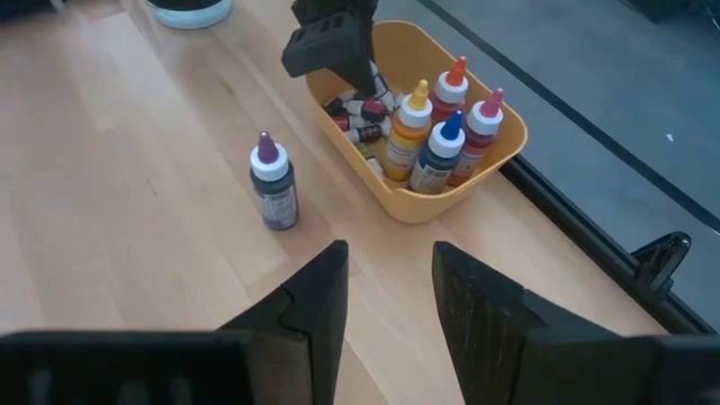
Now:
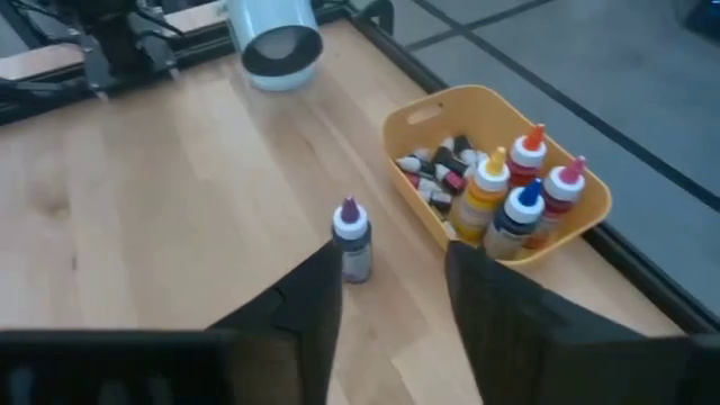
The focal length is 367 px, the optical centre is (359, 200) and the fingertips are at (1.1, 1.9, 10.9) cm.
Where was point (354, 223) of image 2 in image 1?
[274, 162]
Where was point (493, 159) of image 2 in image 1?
[416, 93]
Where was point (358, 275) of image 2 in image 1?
[284, 220]
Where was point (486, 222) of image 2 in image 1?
[412, 160]
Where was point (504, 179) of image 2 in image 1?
[428, 114]
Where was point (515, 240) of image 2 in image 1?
[439, 175]
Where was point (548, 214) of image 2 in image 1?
[469, 149]
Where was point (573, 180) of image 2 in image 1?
[492, 114]
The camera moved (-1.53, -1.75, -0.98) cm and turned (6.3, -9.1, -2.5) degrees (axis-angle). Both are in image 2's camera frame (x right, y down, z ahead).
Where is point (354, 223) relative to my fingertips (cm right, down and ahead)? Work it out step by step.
In image 1: (274, 162)
Lens distortion: small
With the camera's turn undone = (274, 162) rotated by (-6.3, 9.1, 2.5) degrees = (335, 201)
Disparity in y = 201 - 223 = -22 px
Pixels from centre = 201 - 200 = 1 px
Depth = (focal length * move down - pixels from centre * move ahead) / disparity = (367 * (-1.75) - 1 * (-0.98)) / (-22) = (-642.25 - (-0.98)) / (-22) = -641.27 / (-22) = 29.1 cm
Right of the camera = (x - centre x) * depth / focal length = (354 - 359) * 29.1 / 367 = -0.4 cm
Down from the camera = (y - centre y) * depth / focal length = (223 - 200) * 29.1 / 367 = 1.8 cm
Offset = (right, down, depth) - fingertips = (-0.4, 1.8, 29.1) - (1.1, 1.9, 10.9) = (-1.5, -0.1, 18.2) cm
Between the fingers? no
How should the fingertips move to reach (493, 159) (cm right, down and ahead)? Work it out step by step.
In image 1: (416, 93)
Lens distortion: small
With the camera's turn undone = (416, 93) rotated by (-6.3, 9.1, 2.5) degrees = (479, 136)
Disparity in y = 136 - 159 = -23 px
Pixels from centre = 136 - 200 = -64 px
Depth = (focal length * move down - pixels from centre * move ahead) / disparity = (367 * (-1.75) - (-64) * (-0.98)) / (-23) = (-642.25 - 62.72) / (-23) = -704.97 / (-23) = 30.7 cm
Right of the camera = (x - centre x) * depth / focal length = (493 - 359) * 30.7 / 367 = 11.2 cm
Down from the camera = (y - centre y) * depth / focal length = (159 - 200) * 30.7 / 367 = -3.4 cm
Offset = (right, down, depth) - fingertips = (11.2, -3.4, 30.7) - (1.1, 1.9, 10.9) = (10.1, -5.3, 19.8) cm
Between the fingers? no
